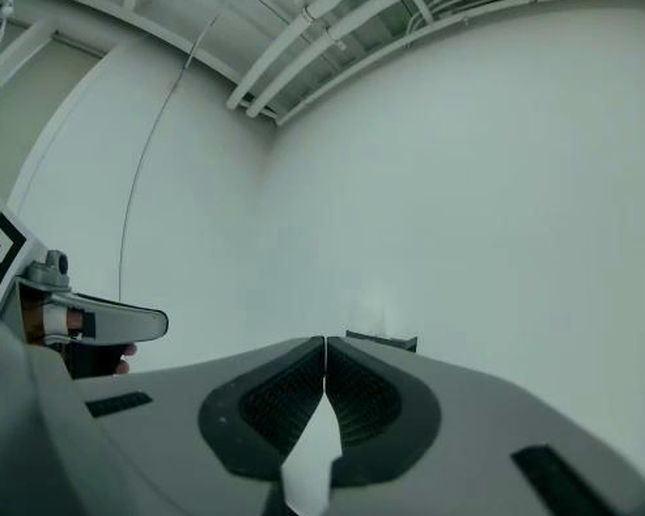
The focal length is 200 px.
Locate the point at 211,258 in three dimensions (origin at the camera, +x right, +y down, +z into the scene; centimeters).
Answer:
(-63.6, 1.0, 104.5)

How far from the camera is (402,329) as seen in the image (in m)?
0.511

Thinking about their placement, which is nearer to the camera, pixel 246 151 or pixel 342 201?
pixel 342 201

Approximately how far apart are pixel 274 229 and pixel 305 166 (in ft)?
1.254

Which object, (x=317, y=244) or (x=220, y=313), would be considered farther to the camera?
(x=220, y=313)

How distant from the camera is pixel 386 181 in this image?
650 millimetres

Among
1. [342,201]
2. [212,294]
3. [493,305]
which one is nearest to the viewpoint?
[493,305]

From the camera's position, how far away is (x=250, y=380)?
2.55 inches

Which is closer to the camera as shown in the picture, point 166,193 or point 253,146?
point 166,193

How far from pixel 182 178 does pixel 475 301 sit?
1406mm

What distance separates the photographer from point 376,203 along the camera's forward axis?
2.163 feet

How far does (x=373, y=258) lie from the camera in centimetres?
62.3

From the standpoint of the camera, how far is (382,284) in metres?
0.583

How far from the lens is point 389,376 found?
6.9 cm

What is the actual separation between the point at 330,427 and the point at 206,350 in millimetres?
803

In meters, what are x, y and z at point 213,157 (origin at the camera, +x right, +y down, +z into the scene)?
(-0.696, -0.631, 1.075)

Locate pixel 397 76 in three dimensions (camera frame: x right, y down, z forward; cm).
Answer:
(36.9, -87.7, 70.8)

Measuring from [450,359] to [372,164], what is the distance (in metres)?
0.694

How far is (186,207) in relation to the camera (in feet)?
3.145

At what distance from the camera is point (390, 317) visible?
1.781 feet

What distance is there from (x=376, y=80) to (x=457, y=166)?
2.443 ft

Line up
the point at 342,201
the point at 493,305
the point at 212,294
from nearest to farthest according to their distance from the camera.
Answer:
the point at 493,305 < the point at 342,201 < the point at 212,294

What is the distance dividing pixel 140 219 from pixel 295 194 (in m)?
0.832
